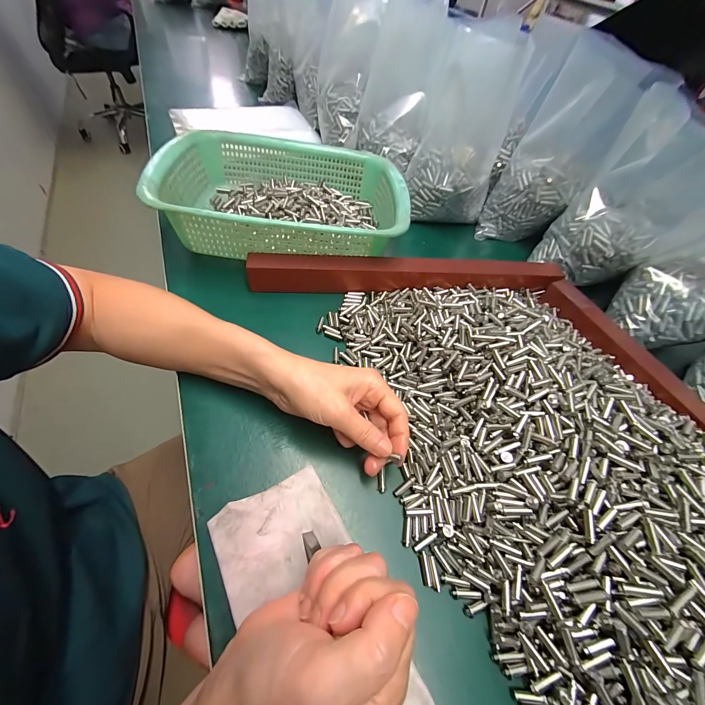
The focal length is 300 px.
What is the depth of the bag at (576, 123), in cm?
42.1
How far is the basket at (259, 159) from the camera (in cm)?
40.5
